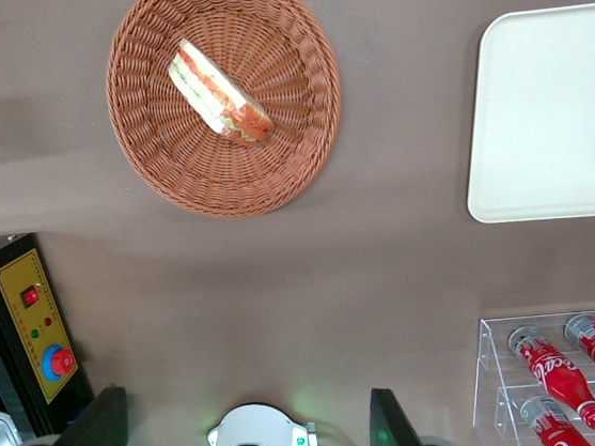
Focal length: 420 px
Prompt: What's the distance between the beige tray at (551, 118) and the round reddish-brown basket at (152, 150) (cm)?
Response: ~53.7 centimetres.

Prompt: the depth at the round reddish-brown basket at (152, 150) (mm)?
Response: ~571 millimetres.

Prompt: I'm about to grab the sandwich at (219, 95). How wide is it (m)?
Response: ~0.050 metres.

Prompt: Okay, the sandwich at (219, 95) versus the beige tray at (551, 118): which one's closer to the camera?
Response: The sandwich.

